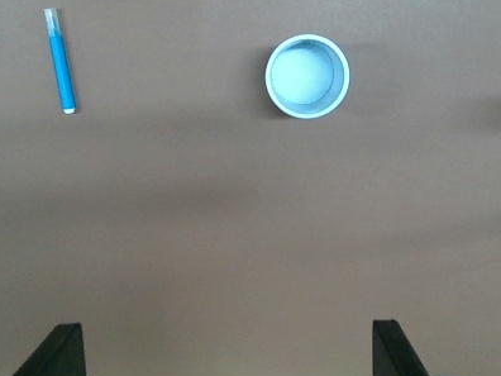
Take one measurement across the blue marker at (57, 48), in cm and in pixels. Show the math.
Actual size ≈ 13.1 cm
Endpoints: (50, 9), (70, 112)
Apparent size = √((70 − 50)² + (112 − 9)²) = 105 px
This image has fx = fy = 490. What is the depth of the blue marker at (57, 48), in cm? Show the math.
Distance from the camera = focal length × actual size ÷ apparent size = 490 × 13.1 ÷ 105 = 61.1 cm
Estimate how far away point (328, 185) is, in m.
0.653
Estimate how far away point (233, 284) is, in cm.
69.0
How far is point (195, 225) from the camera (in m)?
0.672
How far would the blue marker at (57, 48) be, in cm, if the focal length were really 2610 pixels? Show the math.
Distance from the camera = focal length × actual size ÷ apparent size = 2610 × 13.1 ÷ 105 = 325.6 cm
